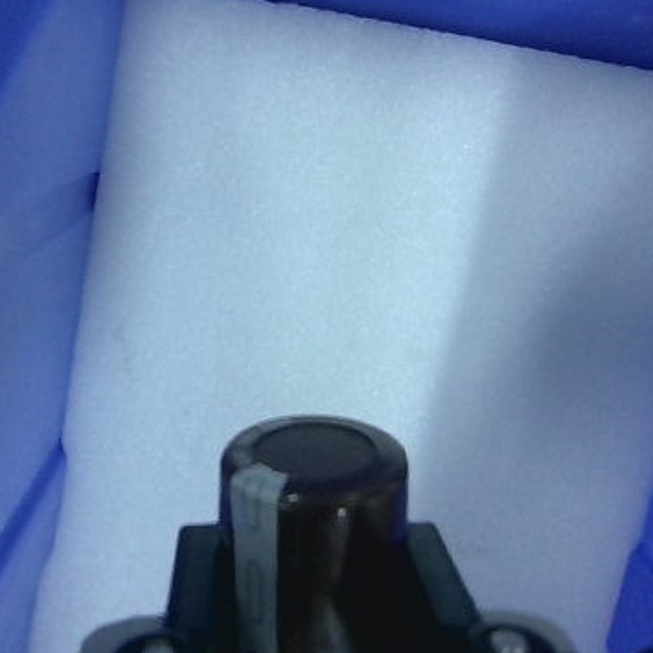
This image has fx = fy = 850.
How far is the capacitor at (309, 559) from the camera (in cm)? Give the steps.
Physical size ≈ 2.9 cm
Endpoints: (229, 559), (403, 559)
Size in pixels = 403 − 229 = 174 px
Depth = focal length × physical size ÷ size in pixels = 850 × 2.9 ÷ 174 = 14.2 cm
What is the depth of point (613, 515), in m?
0.286
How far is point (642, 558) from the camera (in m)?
0.283
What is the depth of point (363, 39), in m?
0.257
